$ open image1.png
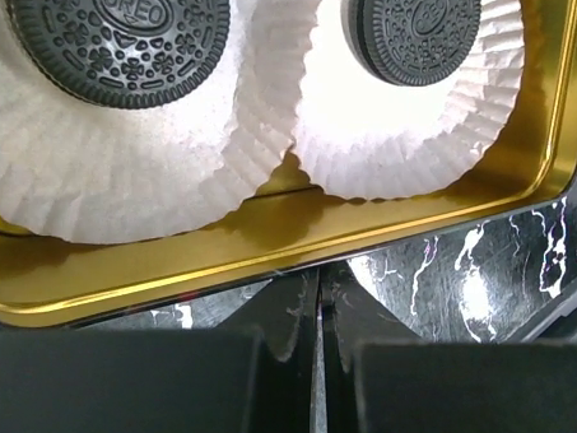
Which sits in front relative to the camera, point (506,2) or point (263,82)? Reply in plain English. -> For point (506,2) versus point (263,82), closer to the camera is point (263,82).
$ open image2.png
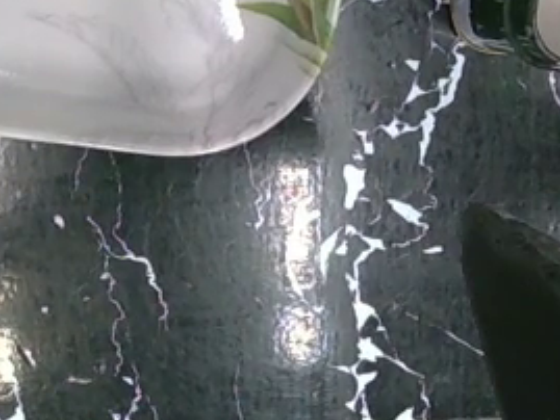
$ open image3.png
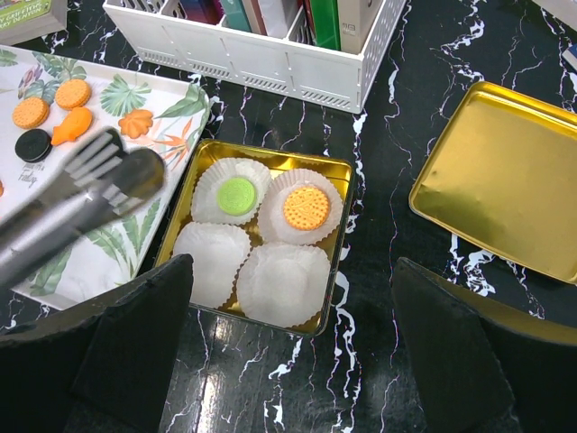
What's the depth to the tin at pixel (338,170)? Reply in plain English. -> The tin at pixel (338,170) lies at roughly 36.3 centimetres from the camera.
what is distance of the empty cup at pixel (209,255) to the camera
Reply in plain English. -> The range from the camera to the empty cup at pixel (209,255) is 37.9 centimetres.
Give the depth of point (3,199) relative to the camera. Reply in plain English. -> In this image, the depth of point (3,199) is roughly 44.7 centimetres.
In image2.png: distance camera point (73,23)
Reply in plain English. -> The distance between the lens and point (73,23) is 23.0 centimetres.
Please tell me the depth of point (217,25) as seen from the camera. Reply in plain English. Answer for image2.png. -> The depth of point (217,25) is 23.7 centimetres.
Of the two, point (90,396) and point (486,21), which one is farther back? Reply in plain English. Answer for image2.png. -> Of the two, point (90,396) and point (486,21), the farther is point (90,396).
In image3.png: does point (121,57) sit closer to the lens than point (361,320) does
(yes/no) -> No.
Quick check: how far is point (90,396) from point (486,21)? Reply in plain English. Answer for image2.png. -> The real-world distance between point (90,396) and point (486,21) is approximately 17.1 centimetres.
